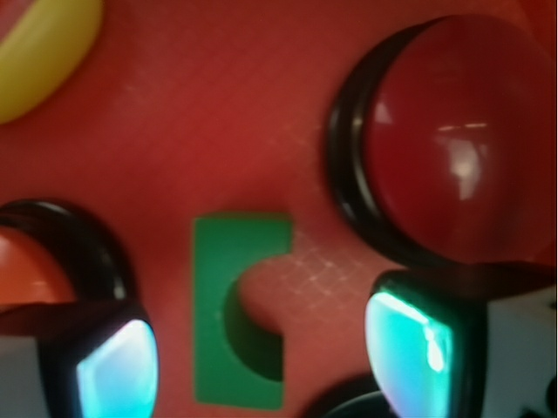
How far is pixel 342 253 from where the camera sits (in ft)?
0.38

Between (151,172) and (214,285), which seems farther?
(151,172)

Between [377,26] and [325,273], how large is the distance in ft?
0.33

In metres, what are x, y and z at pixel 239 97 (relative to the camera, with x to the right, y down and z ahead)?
(-0.010, -0.046, 0.113)

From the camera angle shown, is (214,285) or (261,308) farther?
(261,308)

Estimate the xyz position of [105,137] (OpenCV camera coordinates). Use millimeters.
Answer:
(-66, -31, 116)

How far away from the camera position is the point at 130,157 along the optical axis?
0.381 ft

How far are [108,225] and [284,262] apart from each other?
2.95 inches

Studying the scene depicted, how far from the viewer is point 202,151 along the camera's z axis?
115 millimetres

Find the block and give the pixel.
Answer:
(227, 313)

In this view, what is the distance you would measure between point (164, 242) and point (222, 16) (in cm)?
9.4

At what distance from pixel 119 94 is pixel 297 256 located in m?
0.10

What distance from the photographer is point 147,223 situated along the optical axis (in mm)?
118

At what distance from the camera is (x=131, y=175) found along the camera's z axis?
117mm

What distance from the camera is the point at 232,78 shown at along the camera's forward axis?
0.11 meters

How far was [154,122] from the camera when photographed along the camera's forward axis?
115 millimetres

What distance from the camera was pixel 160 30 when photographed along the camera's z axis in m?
0.11
